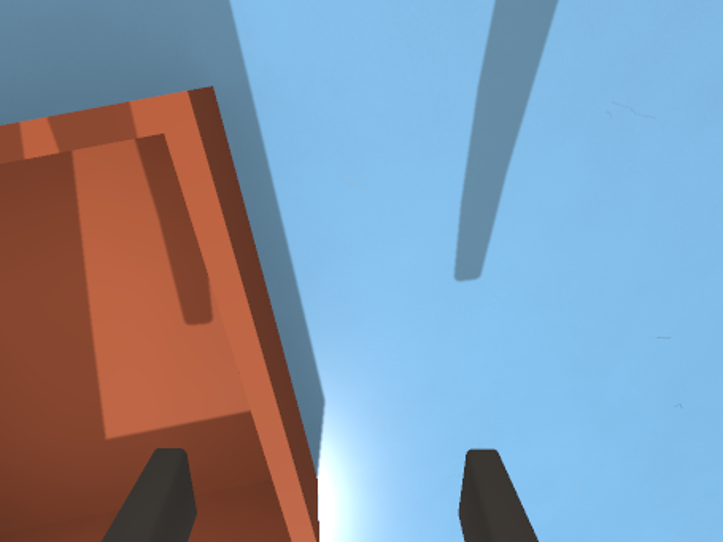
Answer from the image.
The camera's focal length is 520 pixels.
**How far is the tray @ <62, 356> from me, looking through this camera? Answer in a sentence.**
It's about 15.1 cm away.

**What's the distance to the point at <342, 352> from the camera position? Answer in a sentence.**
I'd say 16.2 cm.

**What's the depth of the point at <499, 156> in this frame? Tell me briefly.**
Depth: 14.6 cm.

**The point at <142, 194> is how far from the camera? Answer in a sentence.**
It's roughly 13.7 cm from the lens.

